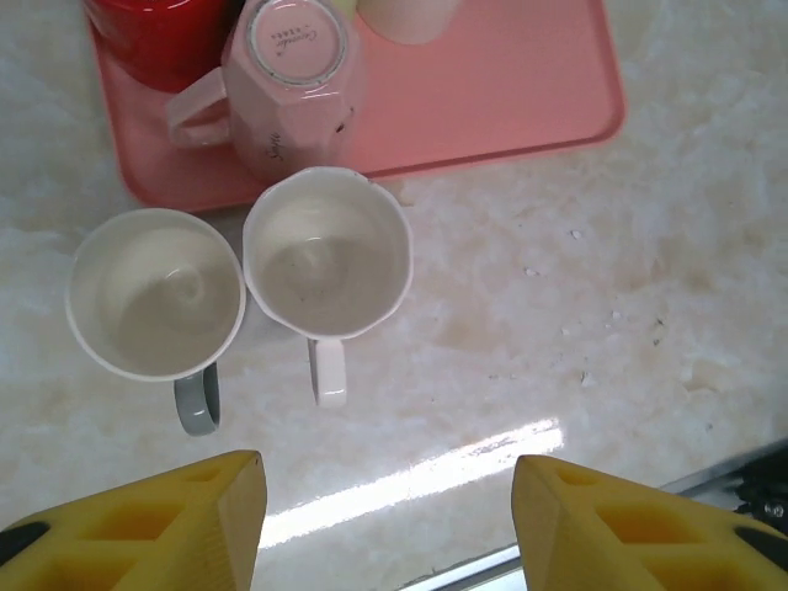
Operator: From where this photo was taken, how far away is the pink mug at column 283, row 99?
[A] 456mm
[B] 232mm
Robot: B
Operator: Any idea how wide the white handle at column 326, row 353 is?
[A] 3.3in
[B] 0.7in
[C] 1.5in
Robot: B
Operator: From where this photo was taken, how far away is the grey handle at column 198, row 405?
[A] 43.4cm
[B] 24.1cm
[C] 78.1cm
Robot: B
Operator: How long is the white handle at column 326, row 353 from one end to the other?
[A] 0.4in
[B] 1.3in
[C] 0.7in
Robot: B
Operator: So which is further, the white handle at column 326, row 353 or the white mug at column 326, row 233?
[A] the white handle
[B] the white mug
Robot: B
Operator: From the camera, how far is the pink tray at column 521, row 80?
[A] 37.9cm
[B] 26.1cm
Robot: A
